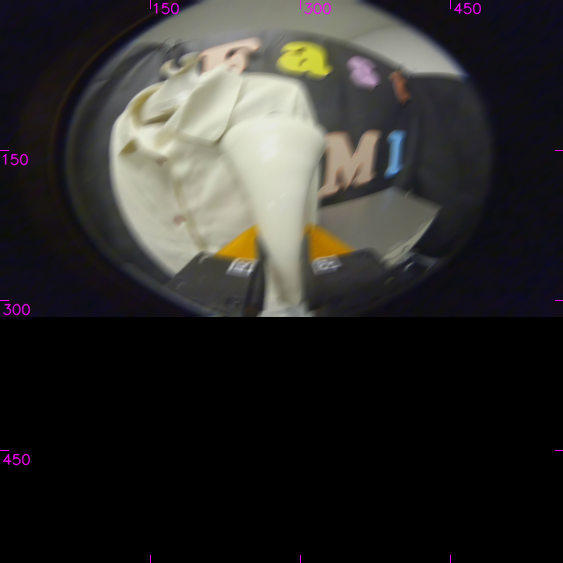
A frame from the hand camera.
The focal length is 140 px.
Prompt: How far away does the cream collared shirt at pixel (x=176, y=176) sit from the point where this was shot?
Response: about 5.4 in

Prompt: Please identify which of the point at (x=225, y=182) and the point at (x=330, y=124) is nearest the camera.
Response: the point at (x=225, y=182)

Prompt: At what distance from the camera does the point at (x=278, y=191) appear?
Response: about 4.1 in

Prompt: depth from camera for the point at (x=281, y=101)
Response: about 6.4 in

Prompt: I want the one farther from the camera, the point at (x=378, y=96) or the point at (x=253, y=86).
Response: the point at (x=378, y=96)

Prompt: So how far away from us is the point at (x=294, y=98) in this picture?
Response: about 6.6 in

